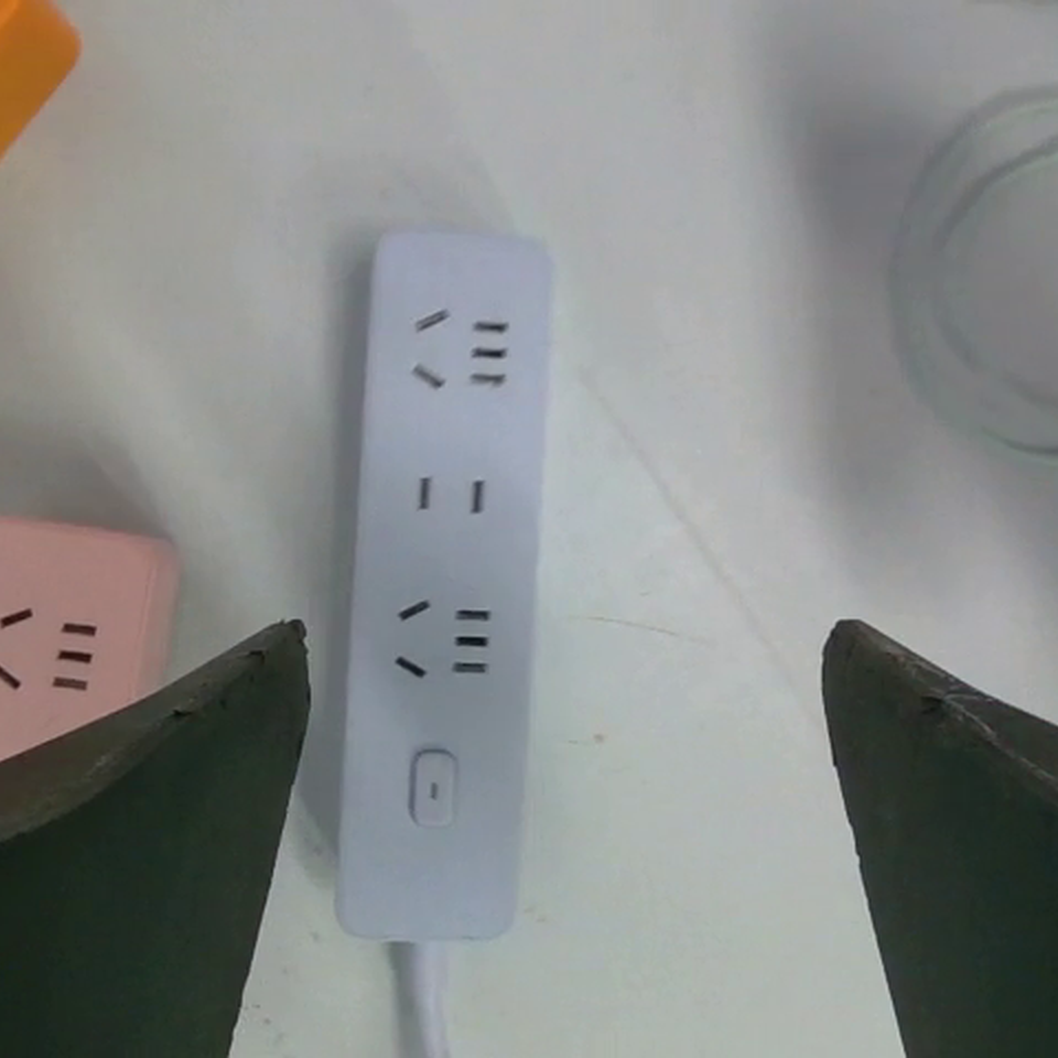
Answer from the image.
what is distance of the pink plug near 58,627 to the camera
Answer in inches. I'd say 8.6 inches.
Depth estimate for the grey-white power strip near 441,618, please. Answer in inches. It's 9.0 inches away.
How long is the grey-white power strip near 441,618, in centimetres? It's 17.1 centimetres long.
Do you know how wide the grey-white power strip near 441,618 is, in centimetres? I'd estimate 4.4 centimetres.
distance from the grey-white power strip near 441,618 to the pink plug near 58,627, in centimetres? About 8.8 centimetres, straight-line.
